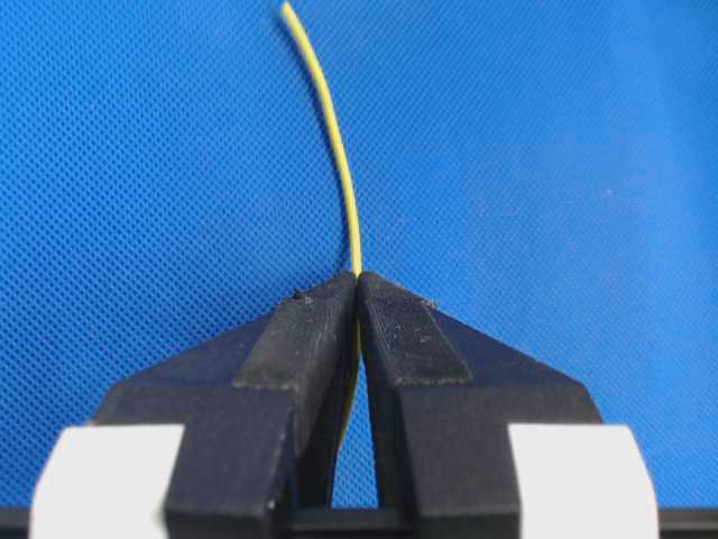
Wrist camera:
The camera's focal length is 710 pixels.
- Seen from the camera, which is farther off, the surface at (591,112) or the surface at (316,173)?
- The surface at (591,112) is further.
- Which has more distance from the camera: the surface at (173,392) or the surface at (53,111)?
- The farther one is the surface at (53,111).
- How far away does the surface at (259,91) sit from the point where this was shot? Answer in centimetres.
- It's roughly 17 cm from the lens.
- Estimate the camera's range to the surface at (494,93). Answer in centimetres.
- It's roughly 19 cm from the lens.
